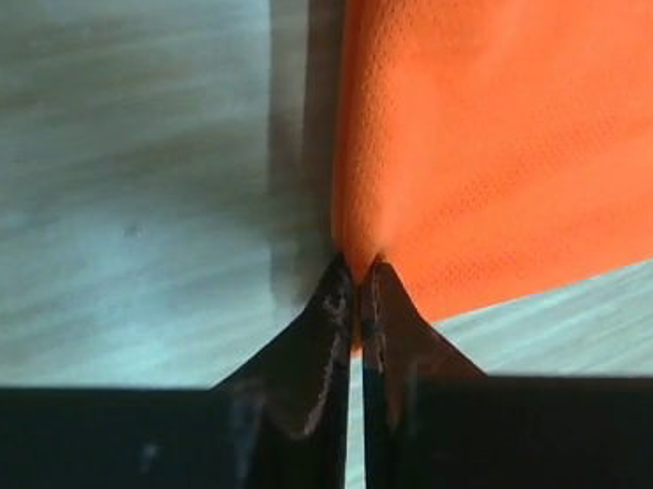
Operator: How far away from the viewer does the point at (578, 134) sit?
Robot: 6 inches
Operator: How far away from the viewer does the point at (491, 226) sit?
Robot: 6 inches
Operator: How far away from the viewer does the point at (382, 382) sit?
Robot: 3 inches
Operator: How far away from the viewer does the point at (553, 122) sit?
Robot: 6 inches
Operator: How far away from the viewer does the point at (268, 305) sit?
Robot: 6 inches
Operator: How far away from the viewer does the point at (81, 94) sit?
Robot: 4 inches
